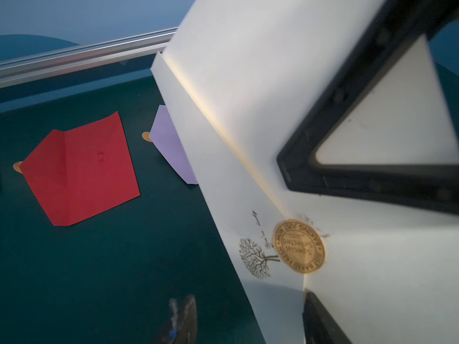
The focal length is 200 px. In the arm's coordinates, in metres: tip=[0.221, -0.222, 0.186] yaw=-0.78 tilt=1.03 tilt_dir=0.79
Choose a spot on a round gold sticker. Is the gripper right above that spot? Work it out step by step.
Round gold sticker: pixel (299, 245)
Where the gripper would land: (250, 302)
Gap right in the picture ≈ 0.021 m
Gap up in the picture ≈ 0.017 m
Picture right, in the arm's axes = (cos(yaw), sin(yaw)) = (cos(-0.78), sin(-0.78)) = (0.711, -0.703)
Picture up, in the arm's axes = (-sin(yaw), cos(yaw)) = (0.703, 0.711)
Move = gap right * picture right + gap up * picture up = 0.021 * (0.711, -0.703) + 0.017 * (0.703, 0.711) = (0.027, -0.003) m
Target = tip + move = (0.221, -0.222) + (0.027, -0.003) = (0.248, -0.225) m
Distance to move = sqrt(0.027^2 + (-0.003)^2) = 0.027 m
Lined up (within 0.02 m)? 0.027 >= 0.02, so no
